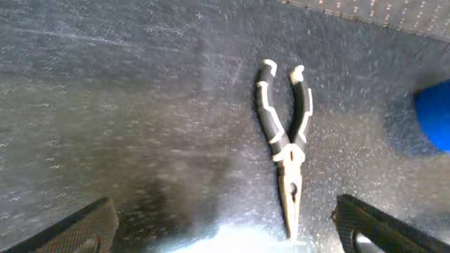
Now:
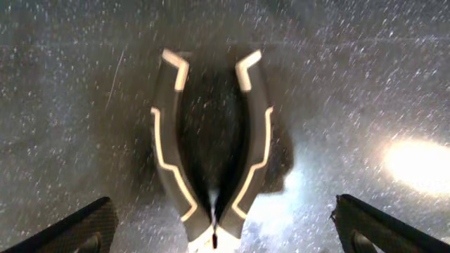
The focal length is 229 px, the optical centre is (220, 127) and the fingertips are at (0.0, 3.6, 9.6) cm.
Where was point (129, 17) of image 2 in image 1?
[244, 50]
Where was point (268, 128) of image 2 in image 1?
[310, 97]
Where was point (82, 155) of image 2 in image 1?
[217, 107]
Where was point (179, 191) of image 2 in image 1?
[273, 123]
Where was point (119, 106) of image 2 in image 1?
[238, 85]
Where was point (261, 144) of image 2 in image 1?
[309, 104]
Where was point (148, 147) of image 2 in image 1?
[251, 106]
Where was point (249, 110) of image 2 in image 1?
[302, 89]
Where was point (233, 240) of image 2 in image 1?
[302, 156]
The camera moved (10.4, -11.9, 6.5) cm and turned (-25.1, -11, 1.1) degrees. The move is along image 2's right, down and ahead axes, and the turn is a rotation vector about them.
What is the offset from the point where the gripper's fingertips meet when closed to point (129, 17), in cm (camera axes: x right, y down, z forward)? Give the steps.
In image 1: (244, 50)
Lens distortion: small
With the camera's turn undone = (244, 50) rotated by (25.1, 11, -1.1) degrees = (303, -102)
Disparity in x = 303 - 129 = 174 px
Pixels from centre = 303 - 220 = 83 px
Depth = (focal length × move right - pixels from centre × move ahead) / disparity = (229 × 10.4 - 83 × 6.5) / 174 = (2381.6 - 539.5) / 174 = 1842.1 / 174 = 10.6 cm
Right of the camera = (x - centre x) × depth / focal length = (129 - 220) × 10.6 / 229 = -4.2 cm
Down from the camera = (y - centre y) × depth / focal length = (17 - 127) × 10.6 / 229 = -5.1 cm
From the fingertips = (right, down, depth) - fingertips = (-4.2, -5.1, 10.6) - (0.0, 3.6, 9.6) = (-4.2, -8.7, 1.0) cm
Between the fingers? no
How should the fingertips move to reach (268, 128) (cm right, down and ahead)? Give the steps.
In image 1: (310, 97)
Lens distortion: small
With the camera's turn undone = (310, 97) rotated by (25.1, 11, -1.1) degrees = (389, -34)
Disparity in y = -34 - 128 = -162 px
Pixels from centre = -34 - 127 = -161 px
Depth = (focal length × move down - pixels from centre × move ahead) / disparity = (229 × (-11.9) - (-161) × 6.5) / (-162) = (-2725.1 - (-1046.5)) / (-162) = -1678.6 / (-162) = 10.4 cm
Right of the camera = (x - centre x) × depth / focal length = (268 - 220) × 10.4 / 229 = 2.2 cm
Down from the camera = (y - centre y) × depth / focal length = (128 - 127) × 10.4 / 229 = 0.0 cm
From the fingertips = (right, down, depth) - fingertips = (2.2, 0.0, 10.4) - (0.0, 3.6, 9.6) = (2.2, -3.6, 0.8) cm
Between the fingers? no
